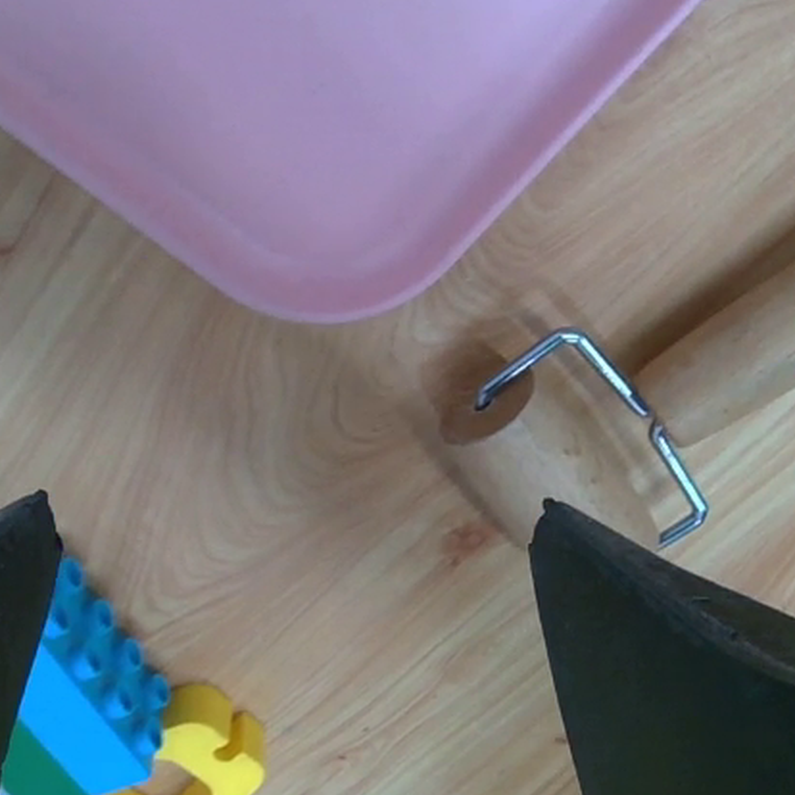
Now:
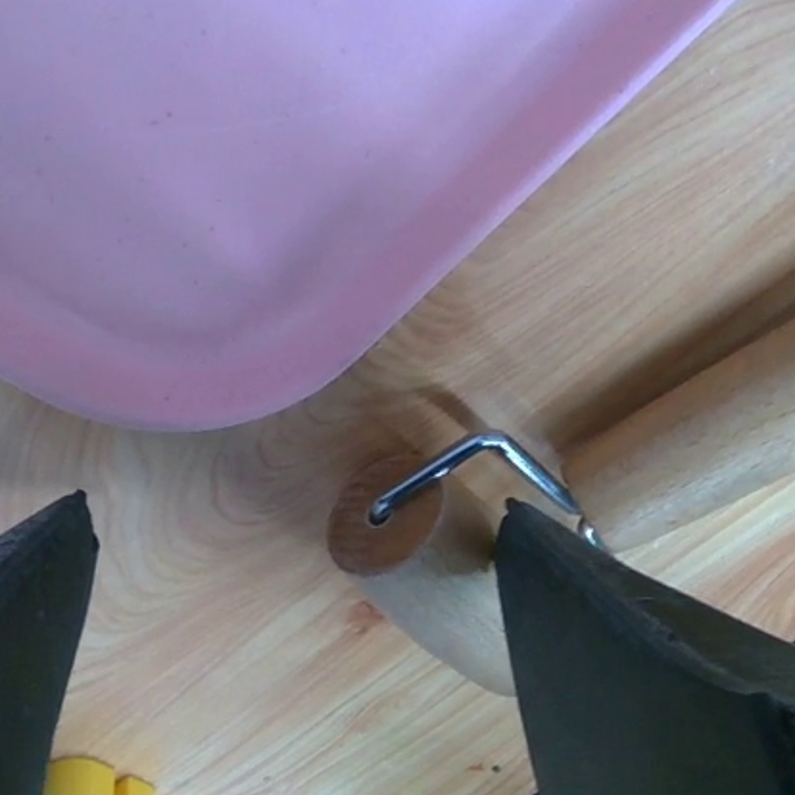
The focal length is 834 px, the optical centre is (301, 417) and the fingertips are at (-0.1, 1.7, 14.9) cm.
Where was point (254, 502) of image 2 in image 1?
[368, 419]
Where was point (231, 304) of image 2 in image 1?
[359, 234]
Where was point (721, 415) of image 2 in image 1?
[757, 317]
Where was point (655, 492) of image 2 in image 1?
[709, 381]
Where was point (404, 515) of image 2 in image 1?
[501, 400]
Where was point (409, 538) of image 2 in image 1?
[506, 415]
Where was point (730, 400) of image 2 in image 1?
[764, 305]
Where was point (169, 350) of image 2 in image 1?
[312, 268]
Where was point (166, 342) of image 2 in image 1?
[309, 262]
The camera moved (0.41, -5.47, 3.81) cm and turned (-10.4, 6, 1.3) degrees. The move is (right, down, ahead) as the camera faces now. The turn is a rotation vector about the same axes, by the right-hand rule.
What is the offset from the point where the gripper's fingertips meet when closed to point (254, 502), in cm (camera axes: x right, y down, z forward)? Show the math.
In image 1: (368, 419)
Lens distortion: small
Corrected for the turn = (368, 419) rotated by (10.4, -6, -1.3) degrees = (279, 266)
Shift in y = 266 - 502 = -236 px
Pixels from centre = 266 - 417 = -151 px
Depth = (focal length × move down - pixels from centre × move ahead) / shift = (834 × (-5.47) - (-151) × 3.81) / (-236) = (-4561.98 - (-575.31)) / (-236) = -3986.67 / (-236) = 16.9 cm
Right of the camera = (x - centre x) × depth / focal length = (254 - 301) × 16.9 / 834 = -1.0 cm
Down from the camera = (y - centre y) × depth / focal length = (502 - 417) × 16.9 / 834 = 1.7 cm
Offset = (right, down, depth) - fingertips = (-1.0, 1.7, 16.9) - (-0.1, 1.7, 14.9) = (-0.9, 0.0, 2.0) cm
Would closing now pinch that exact spot? maybe
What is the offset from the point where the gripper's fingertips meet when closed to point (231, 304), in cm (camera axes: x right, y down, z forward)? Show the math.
In image 1: (359, 234)
Lens distortion: small
Corrected for the turn = (359, 234) rotated by (10.4, -6, -1.3) degrees = (266, 67)
Shift in y = 67 - 304 = -237 px
Pixels from centre = 67 - 417 = -350 px
Depth = (focal length × move down - pixels from centre × move ahead) / shift = (834 × (-5.47) - (-350) × 3.81) / (-237) = (-4561.98 - (-1333.5)) / (-237) = -3228.48 / (-237) = 13.6 cm
Right of the camera = (x - centre x) × depth / focal length = (231 - 301) × 13.6 / 834 = -1.1 cm
Down from the camera = (y - centre y) × depth / focal length = (304 - 417) × 13.6 / 834 = -1.8 cm
Offset = (right, down, depth) - fingertips = (-1.1, -1.8, 13.6) - (-0.1, 1.7, 14.9) = (-1.0, -3.5, -1.3) cm
Would closing now pinch that exact spot? no
